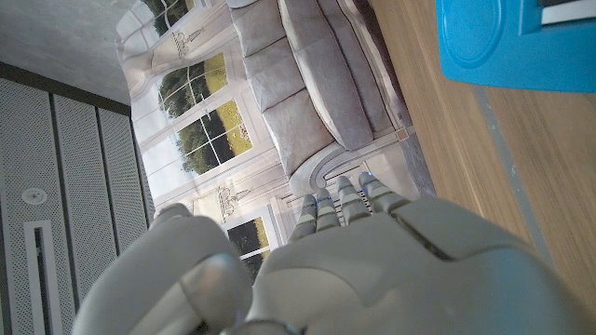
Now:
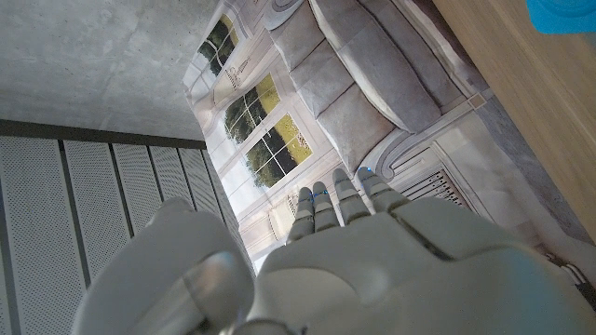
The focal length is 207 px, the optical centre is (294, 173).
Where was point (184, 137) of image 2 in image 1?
[109, 96]
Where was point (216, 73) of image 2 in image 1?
[160, 33]
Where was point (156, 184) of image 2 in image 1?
[54, 144]
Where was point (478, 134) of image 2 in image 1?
[398, 163]
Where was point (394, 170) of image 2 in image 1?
[326, 181]
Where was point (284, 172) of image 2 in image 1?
[219, 161]
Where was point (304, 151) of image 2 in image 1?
[245, 143]
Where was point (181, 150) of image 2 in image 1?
[101, 111]
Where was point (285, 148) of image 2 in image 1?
[224, 135]
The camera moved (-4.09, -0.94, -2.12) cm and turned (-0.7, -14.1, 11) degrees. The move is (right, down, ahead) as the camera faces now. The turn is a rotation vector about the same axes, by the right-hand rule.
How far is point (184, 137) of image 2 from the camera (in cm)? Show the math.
Same point in image 1: (109, 96)
Lens distortion: small
With the camera's turn undone = (109, 96) rotated by (0.7, 14.1, -11) degrees = (176, 132)
Shift in x = 176 - 184 = -8 px, too small to triangulate
Estimated depth ≈ 154.7 cm
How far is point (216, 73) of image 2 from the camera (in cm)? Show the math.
Same point in image 1: (160, 33)
Lens distortion: small, but non-square pixels can throw off triangulation
Estimated depth ≈ 88.2 cm
